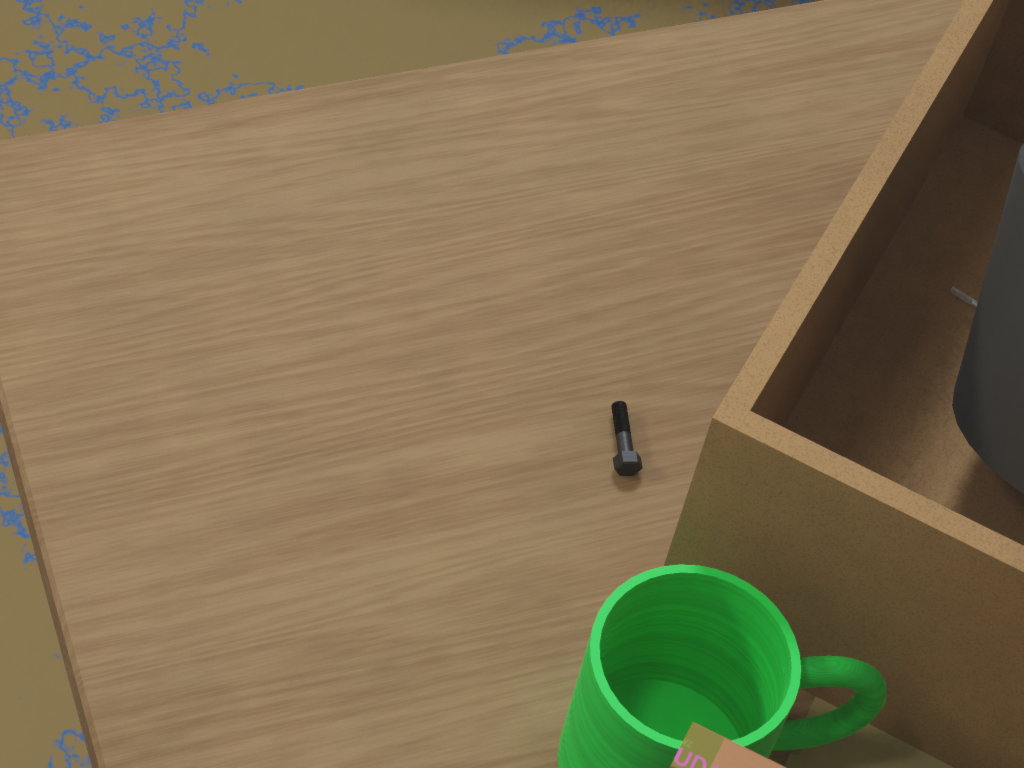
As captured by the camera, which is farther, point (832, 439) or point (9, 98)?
point (9, 98)

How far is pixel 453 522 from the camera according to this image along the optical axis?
2.751 feet

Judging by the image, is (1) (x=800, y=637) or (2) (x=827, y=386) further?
(2) (x=827, y=386)

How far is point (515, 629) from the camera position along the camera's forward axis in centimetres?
81.5

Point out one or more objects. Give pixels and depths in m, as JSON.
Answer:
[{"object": "mug", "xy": [701, 674], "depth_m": 0.794}]

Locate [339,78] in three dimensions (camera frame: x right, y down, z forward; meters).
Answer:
(-0.163, -0.290, 2.185)

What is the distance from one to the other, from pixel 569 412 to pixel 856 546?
0.166 m

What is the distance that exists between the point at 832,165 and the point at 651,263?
0.100 meters

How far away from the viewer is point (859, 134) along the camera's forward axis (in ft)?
3.209

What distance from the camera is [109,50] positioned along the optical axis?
7.122 feet

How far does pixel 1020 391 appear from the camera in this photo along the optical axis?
77.5 centimetres

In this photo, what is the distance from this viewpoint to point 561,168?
946mm

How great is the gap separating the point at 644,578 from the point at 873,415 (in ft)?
0.588

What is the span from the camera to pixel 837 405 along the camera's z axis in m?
0.886

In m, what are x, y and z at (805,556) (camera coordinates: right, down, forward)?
(0.096, 0.057, 0.758)

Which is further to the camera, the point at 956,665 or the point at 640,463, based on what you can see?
the point at 640,463

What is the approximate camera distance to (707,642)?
77.8 cm

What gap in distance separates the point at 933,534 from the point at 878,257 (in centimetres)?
22.6
